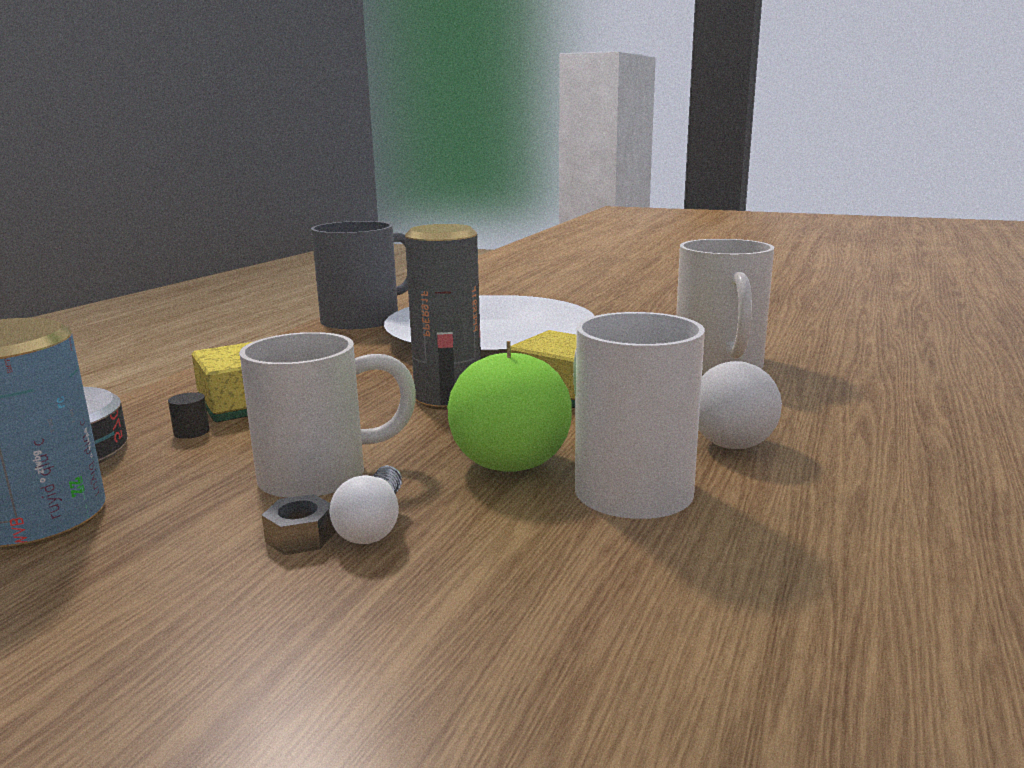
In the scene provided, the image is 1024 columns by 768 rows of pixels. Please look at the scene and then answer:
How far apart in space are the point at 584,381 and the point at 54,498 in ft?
0.95

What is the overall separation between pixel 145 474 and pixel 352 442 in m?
0.14

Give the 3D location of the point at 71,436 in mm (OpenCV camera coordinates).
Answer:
(-237, 28, 433)

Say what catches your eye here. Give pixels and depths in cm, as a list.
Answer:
- mug (722, 294): 65.6 cm
- bulb (367, 506): 41.0 cm

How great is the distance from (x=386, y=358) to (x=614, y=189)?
2.88 m

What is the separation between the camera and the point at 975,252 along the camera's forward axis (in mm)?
1188

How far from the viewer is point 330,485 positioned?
0.48 m

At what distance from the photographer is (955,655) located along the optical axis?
335 mm

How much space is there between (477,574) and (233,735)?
0.14 metres

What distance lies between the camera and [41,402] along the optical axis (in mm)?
414

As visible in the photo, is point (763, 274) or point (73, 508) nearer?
point (73, 508)

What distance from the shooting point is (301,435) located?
467mm

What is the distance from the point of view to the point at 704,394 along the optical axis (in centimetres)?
51.8

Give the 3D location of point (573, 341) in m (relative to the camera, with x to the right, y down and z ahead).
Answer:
(0.049, -0.034, 0.644)

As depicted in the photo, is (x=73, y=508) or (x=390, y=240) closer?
(x=73, y=508)

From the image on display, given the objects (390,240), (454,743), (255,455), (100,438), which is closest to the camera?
(454,743)

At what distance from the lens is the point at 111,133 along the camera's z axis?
13.785 feet

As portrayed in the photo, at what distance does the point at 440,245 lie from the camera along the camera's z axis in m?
0.57
